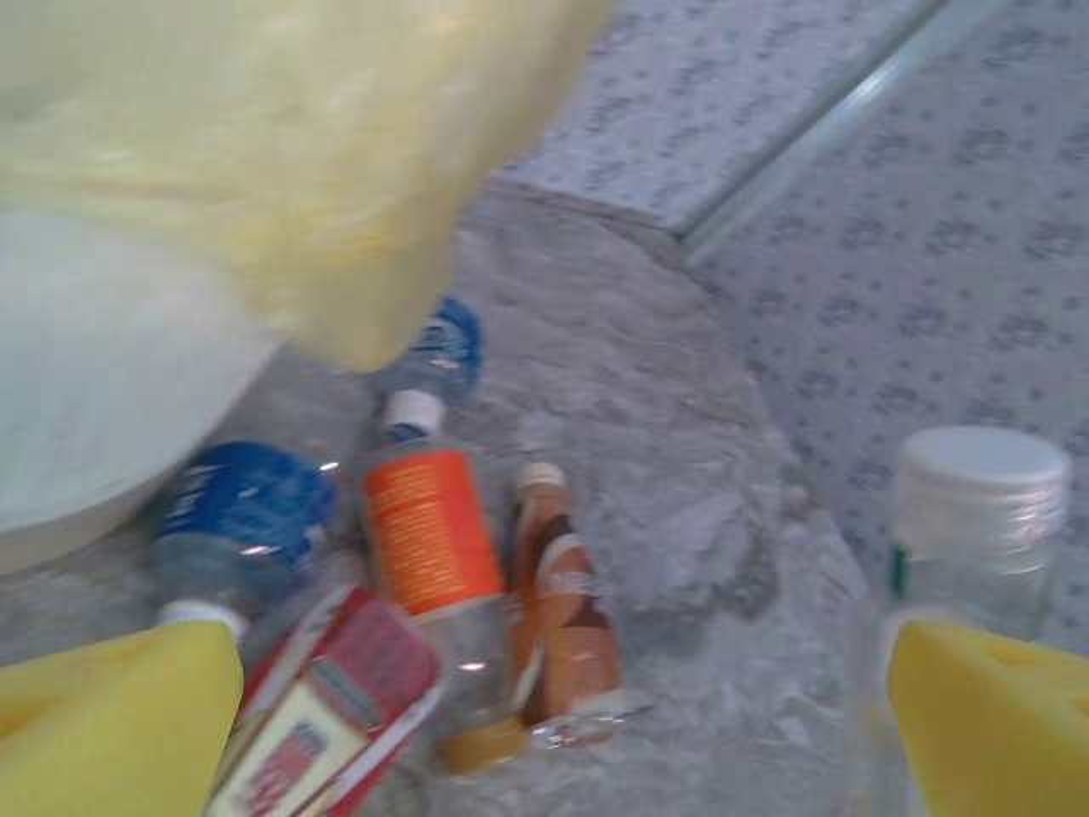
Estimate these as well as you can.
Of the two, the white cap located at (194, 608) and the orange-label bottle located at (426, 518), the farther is the orange-label bottle.
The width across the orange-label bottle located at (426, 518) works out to 5.6 cm.
